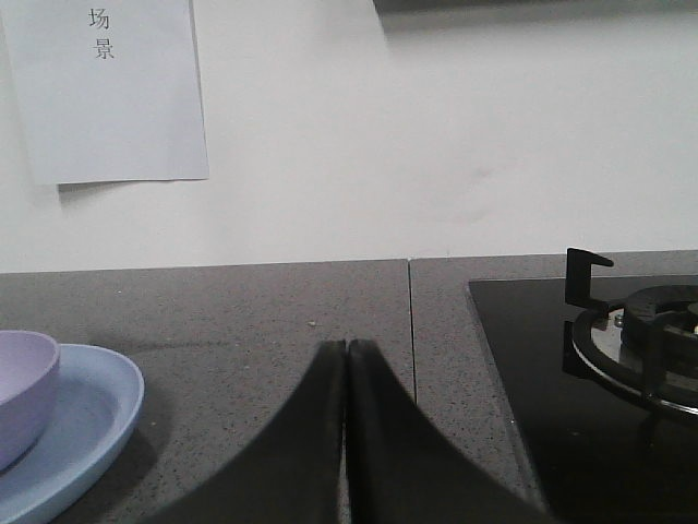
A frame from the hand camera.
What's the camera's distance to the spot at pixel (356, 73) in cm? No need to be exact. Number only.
64
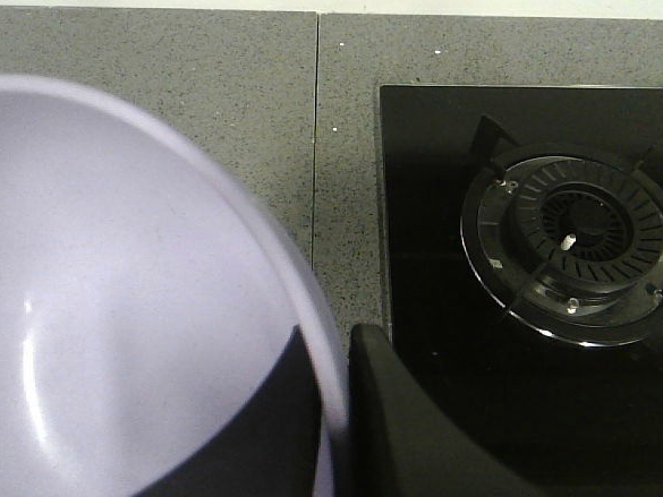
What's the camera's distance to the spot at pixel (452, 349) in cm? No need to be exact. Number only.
40
